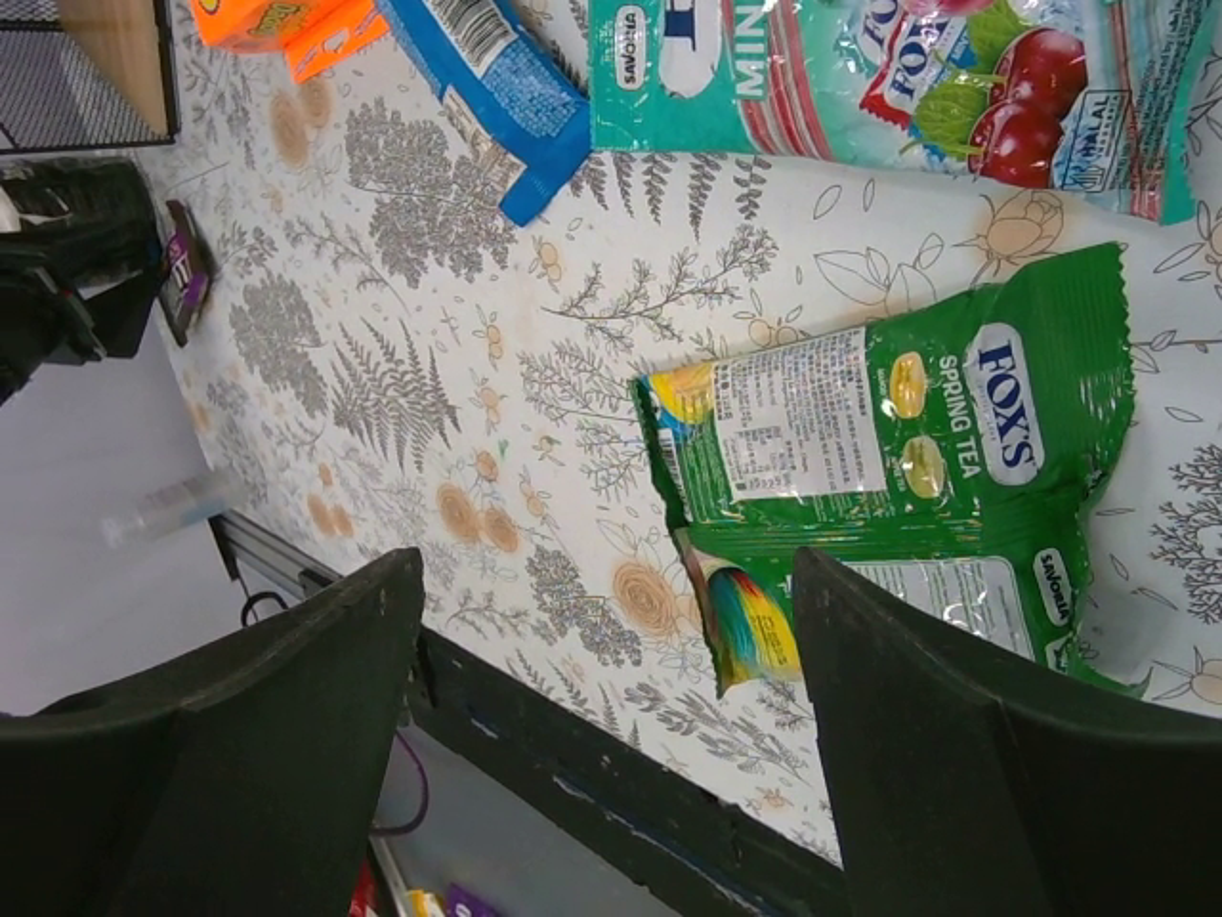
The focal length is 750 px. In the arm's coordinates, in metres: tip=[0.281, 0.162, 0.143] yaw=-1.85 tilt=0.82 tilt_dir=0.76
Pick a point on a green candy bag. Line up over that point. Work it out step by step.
Green candy bag: at (936, 444)
Spot straight below the gripper: (863, 401)
Gap right in the image ≈ 0.023 m
Gap up in the image ≈ -0.005 m
Image right, in the arm's axes = (cos(yaw), sin(yaw)) = (cos(-1.85), sin(-1.85)) = (-0.276, -0.961)
Image up, in the arm's axes = (-sin(yaw), cos(yaw)) = (0.961, -0.276)
Move = gap right × image right + gap up × image up = 0.023 × (-0.276, -0.961) + (-0.005) × (0.961, -0.276) = (-0.011, -0.021) m
Goal = tip + move = (0.281, 0.162) + (-0.011, -0.021) = (0.270, 0.141) m
Length of the move = √((-0.011)² + (-0.021)²) = 0.024 m
Lined up before moving (within 0.02 m)? 0.024 ≥ 0.02, so no
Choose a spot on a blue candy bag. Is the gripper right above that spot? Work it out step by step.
Blue candy bag: at (520, 115)
Spot straight below the gripper: (863, 401)
Gap right in the image ≈ -0.146 m
Gap up in the image ≈ 0.071 m
Image right, in the arm's axes = (cos(yaw), sin(yaw)) = (cos(-1.85), sin(-1.85)) = (-0.276, -0.961)
Image up, in the arm's axes = (-sin(yaw), cos(yaw)) = (0.961, -0.276)
Move = gap right × image right + gap up × image up = -0.146 × (-0.276, -0.961) + 0.071 × (0.961, -0.276) = (0.109, 0.121) m
Goal = tip + move = (0.281, 0.162) + (0.109, 0.121) = (0.390, 0.283) m
Length of the move = √(0.109² + 0.121²) = 0.163 m
Lined up (within 0.02 m)? 0.163 ≥ 0.02, so no
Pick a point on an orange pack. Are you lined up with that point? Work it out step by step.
Orange pack: at (316, 33)
Spot straight below the gripper: (863, 401)
Gap right in the image ≈ -0.308 m
Gap up in the image ≈ 0.103 m
Image right, in the arm's axes = (cos(yaw), sin(yaw)) = (cos(-1.85), sin(-1.85)) = (-0.276, -0.961)
Image up, in the arm's axes = (-sin(yaw), cos(yaw)) = (0.961, -0.276)
Move = gap right × image right + gap up × image up = -0.308 × (-0.276, -0.961) + 0.103 × (0.961, -0.276) = (0.184, 0.268) m
Goal = tip + move = (0.281, 0.162) + (0.184, 0.268) = (0.465, 0.430) m
Length of the move = √(0.184² + 0.268²) = 0.325 m
Lined up (within 0.02 m)? 0.325 ≥ 0.02, so no
